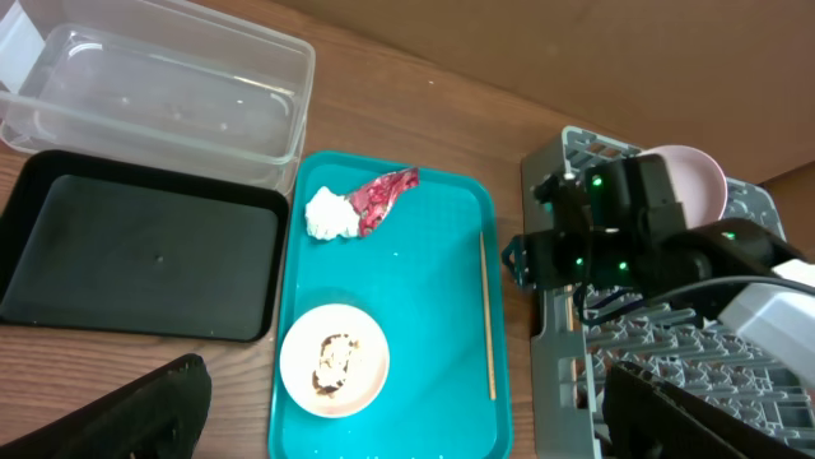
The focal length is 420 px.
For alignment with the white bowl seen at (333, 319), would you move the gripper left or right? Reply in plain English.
The white bowl seen at (333, 319) is positioned to the gripper's left.
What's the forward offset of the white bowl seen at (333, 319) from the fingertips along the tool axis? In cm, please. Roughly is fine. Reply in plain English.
To be level with the white bowl seen at (333, 319), the gripper must still advance 32 cm.
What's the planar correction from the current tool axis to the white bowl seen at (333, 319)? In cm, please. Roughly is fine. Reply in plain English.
The in-plane displacement from the gripper axis to the white bowl seen at (333, 319) amounts to 9 cm to the left and 24 cm down.
